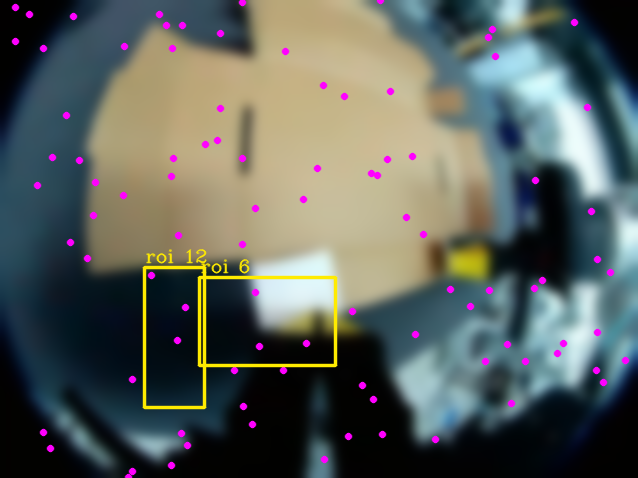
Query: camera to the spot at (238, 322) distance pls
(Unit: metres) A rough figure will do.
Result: 0.10 m.
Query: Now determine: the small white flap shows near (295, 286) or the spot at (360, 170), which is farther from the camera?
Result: The spot at (360, 170).
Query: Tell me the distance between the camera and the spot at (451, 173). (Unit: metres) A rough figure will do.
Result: 0.20 m.
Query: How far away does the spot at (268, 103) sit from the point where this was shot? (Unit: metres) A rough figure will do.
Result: 0.11 m.
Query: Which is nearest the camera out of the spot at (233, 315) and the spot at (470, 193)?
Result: The spot at (233, 315).
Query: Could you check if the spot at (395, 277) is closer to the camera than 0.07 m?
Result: No.
